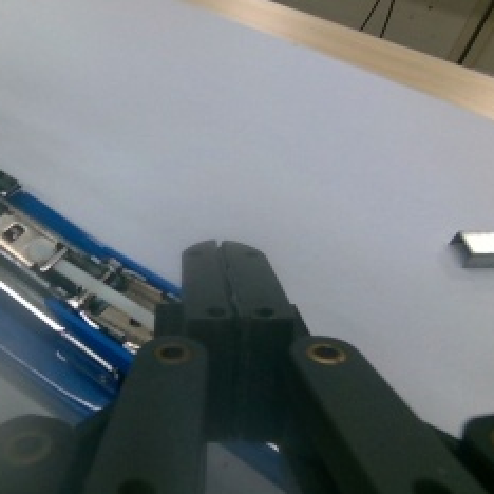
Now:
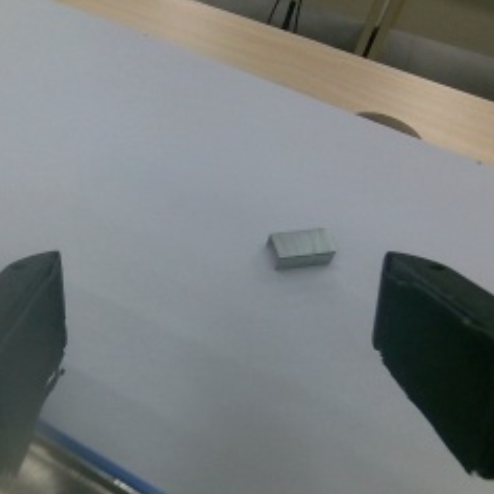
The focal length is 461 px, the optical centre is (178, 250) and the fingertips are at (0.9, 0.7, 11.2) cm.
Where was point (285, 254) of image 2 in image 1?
[478, 251]
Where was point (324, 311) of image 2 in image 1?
out of view
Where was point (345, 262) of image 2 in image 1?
out of view
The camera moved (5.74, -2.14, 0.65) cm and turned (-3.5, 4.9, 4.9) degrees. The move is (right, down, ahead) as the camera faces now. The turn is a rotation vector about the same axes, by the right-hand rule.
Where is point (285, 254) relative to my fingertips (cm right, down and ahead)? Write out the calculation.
Same point in image 1: (478, 251)
Lens distortion: small
Corrected for the turn = (478, 251) rotated by (3.5, -4.9, -4.9) degrees = (423, 201)
Shift in x = 423 - 285 = 138 px
Pixels from centre = 423 - 178 = 245 px
Depth = (focal length * move right - pixels from centre * move ahead) / shift = (461 * 5.74 - 245 * 0.65) / 138 = (2646.14 - 159.25) / 138 = 2486.89 / 138 = 18.0 cm
Right of the camera = (x - centre x) * depth / focal length = (285 - 178) * 18.0 / 461 = 4.2 cm
Down from the camera = (y - centre y) * depth / focal length = (254 - 250) * 18.0 / 461 = 0.2 cm
From the fingertips = (right, down, depth) - fingertips = (4.2, 0.2, 18.0) - (0.9, 0.7, 11.2) = (3.3, -0.5, 6.8) cm
Would the fingertips close on that exact spot? no
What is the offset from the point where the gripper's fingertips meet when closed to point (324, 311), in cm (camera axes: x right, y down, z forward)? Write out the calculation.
Same point in image 1: out of view, so can't triangulate
Depth: about 17.1 cm
Right of the camera = (x - centre x) * depth / focal length = (324 - 178) * 17.1 / 461 = 5.4 cm
Down from the camera = (y - centre y) * depth / focal length = (311 - 250) * 17.1 / 461 = 2.3 cm
From the fingertips = (right, down, depth) - fingertips = (5.4, 2.3, 17.1) - (0.9, 0.7, 11.2) = (4.5, 1.6, 5.9) cm
Would the fingertips close on that exact spot? no
